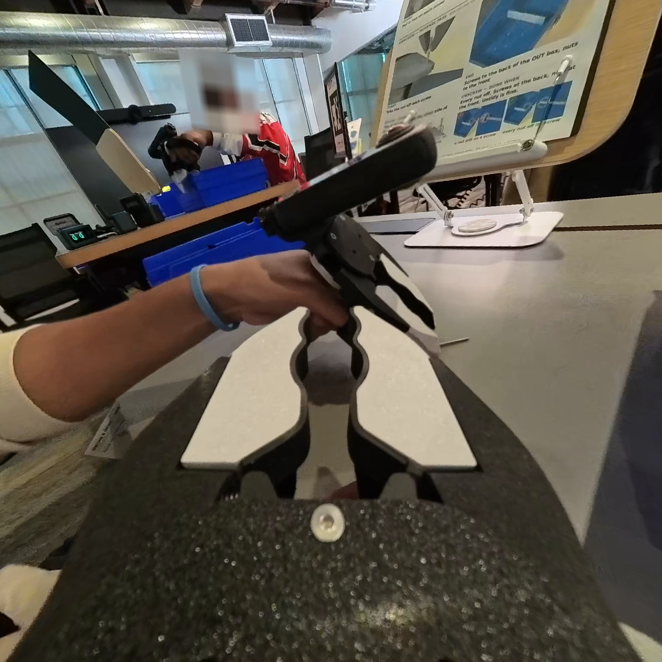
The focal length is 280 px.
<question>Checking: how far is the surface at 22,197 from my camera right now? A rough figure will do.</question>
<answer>about 339cm</answer>
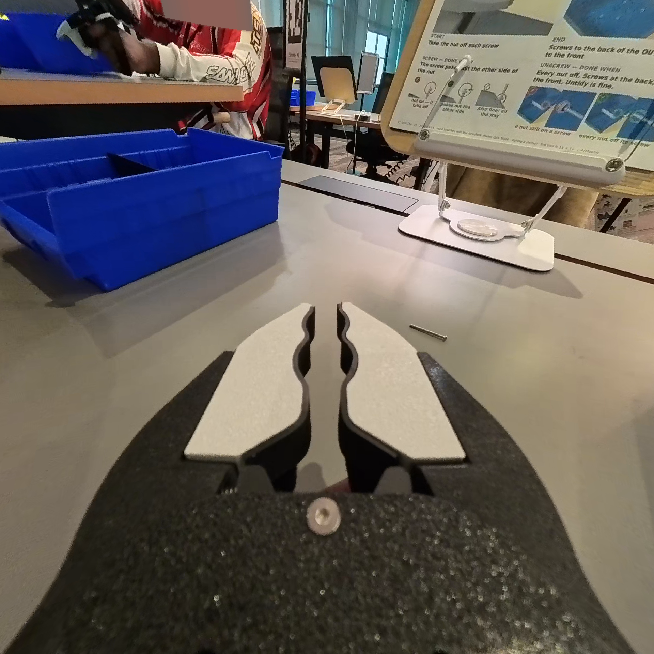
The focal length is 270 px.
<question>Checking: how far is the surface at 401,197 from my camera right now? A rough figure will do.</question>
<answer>about 58cm</answer>
